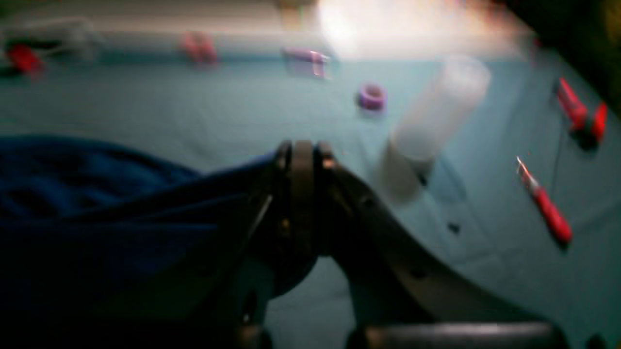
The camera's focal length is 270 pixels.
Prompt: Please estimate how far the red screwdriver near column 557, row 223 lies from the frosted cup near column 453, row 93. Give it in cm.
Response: 24.2

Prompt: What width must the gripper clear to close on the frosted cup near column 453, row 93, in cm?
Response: 6.8

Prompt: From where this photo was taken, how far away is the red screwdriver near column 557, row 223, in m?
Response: 0.366

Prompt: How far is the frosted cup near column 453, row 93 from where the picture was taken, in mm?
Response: 323

